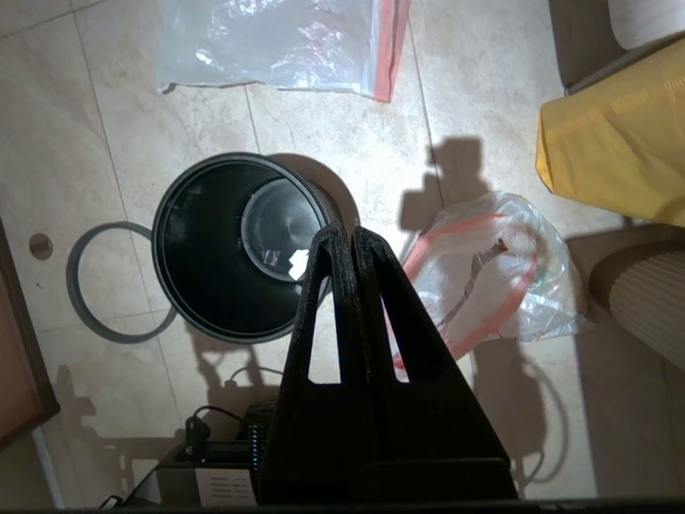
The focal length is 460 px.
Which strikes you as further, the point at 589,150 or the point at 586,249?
the point at 586,249

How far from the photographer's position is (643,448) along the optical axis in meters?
0.834

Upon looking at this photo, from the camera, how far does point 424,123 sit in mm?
808

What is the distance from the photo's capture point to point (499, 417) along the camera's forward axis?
0.869m

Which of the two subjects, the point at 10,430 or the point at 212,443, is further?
the point at 10,430

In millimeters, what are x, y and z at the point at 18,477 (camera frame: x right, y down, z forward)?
(-721, 490, 966)

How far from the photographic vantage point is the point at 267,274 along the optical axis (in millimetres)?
890

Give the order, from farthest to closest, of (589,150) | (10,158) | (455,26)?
(10,158), (455,26), (589,150)

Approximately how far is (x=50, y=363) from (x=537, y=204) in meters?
1.074

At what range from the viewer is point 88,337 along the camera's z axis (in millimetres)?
976

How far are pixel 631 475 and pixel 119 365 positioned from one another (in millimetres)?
1029

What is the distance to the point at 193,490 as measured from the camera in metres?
0.679

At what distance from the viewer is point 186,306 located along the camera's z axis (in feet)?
2.131

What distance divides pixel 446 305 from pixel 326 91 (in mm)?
429

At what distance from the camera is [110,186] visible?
91.3 centimetres

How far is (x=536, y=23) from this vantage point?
75.6 cm

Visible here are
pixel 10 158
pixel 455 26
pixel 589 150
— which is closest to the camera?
pixel 589 150

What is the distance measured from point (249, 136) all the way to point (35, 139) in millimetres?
475

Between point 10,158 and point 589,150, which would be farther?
point 10,158

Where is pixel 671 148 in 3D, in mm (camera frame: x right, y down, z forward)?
(333, -110, 482)

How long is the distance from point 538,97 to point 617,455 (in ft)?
2.123

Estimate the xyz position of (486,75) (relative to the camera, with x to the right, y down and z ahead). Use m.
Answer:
(0.239, -0.305, 0.781)

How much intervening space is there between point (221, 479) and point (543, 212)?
0.682 metres
